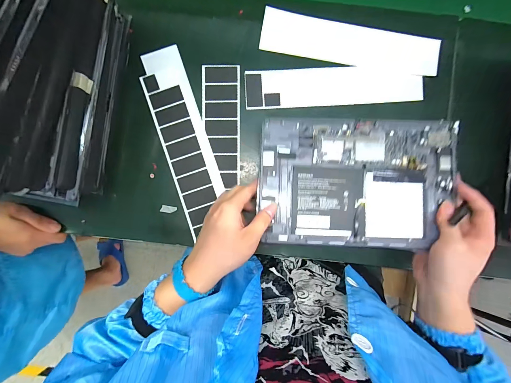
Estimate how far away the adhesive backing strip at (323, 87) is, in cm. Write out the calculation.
Edge pixels: (245, 91), (422, 82)
Actual size ≈ 26.9 cm
Size in the image = √((422 − 245)² + (91 − 82)²) = 177 px
Focal length ≈ 260 px
Distance from the camera = focal length × actual size ÷ size in the image = 260 × 26.9 ÷ 177 = 39.5 cm
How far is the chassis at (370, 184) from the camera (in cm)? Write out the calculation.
Edge pixels: (259, 184), (453, 184)
Actual size ≈ 25.9 cm
Size in the image = 453 − 259 = 194 px
Distance from the camera = focal length × actual size ÷ size in the image = 260 × 25.9 ÷ 194 = 34.7 cm
